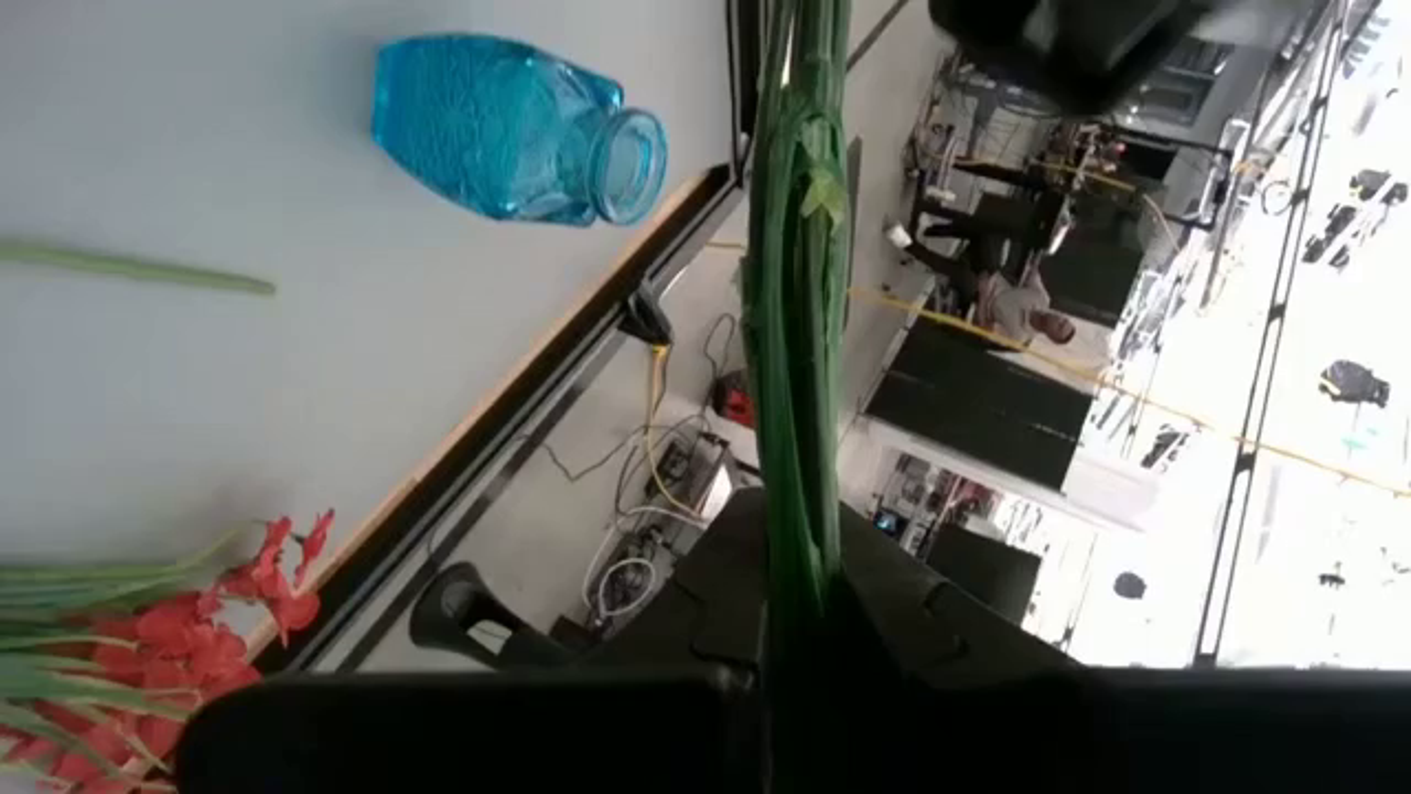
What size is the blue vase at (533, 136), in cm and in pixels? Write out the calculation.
Physical span: about 13.4 cm
Endpoints: (375, 101), (663, 165)
Span in the image = sqrt((663 - 375)^2 + (165 - 101)^2) = 295 px
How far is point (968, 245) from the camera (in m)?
5.289
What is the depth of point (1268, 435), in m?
4.242
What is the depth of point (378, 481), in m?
0.413
